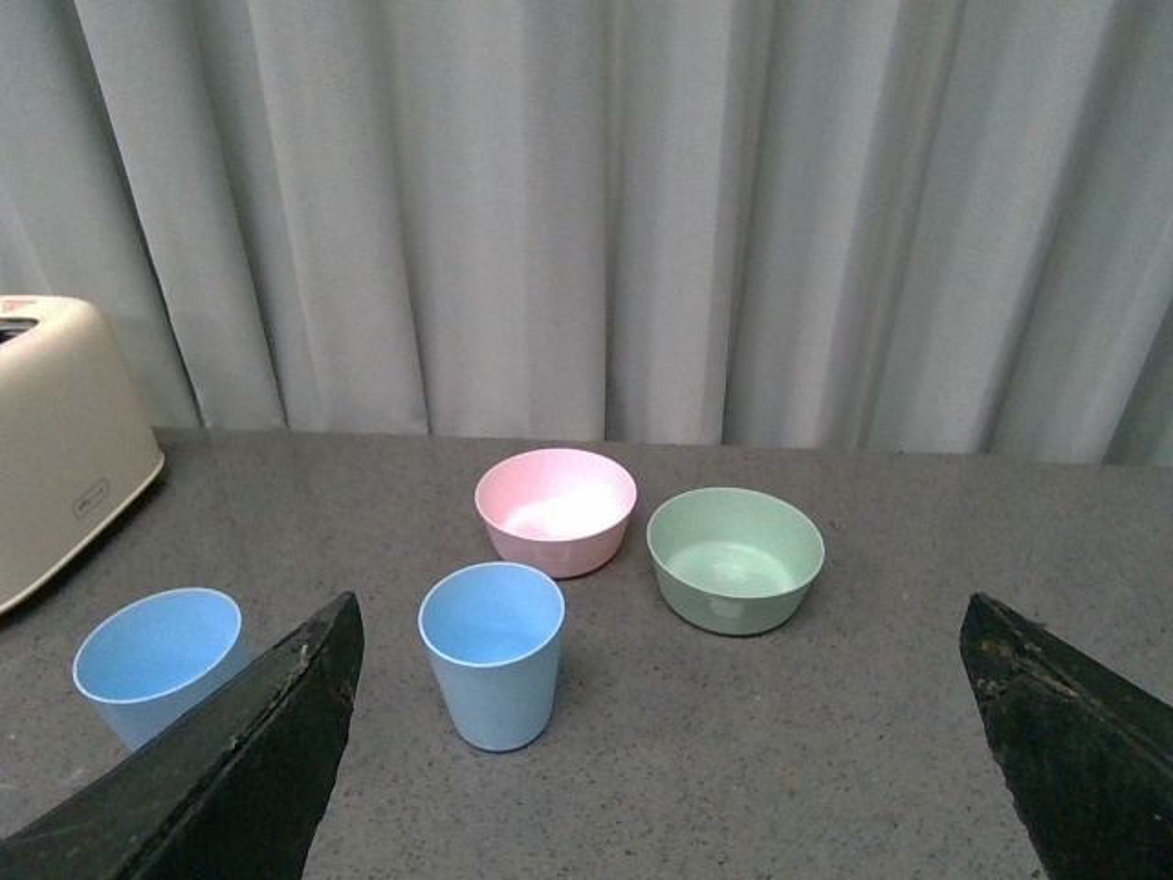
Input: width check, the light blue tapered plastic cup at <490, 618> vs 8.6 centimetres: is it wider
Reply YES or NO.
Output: NO
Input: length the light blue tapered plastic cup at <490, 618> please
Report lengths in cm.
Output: 10.0 centimetres
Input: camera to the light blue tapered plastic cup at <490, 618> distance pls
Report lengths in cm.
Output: 42.8 centimetres
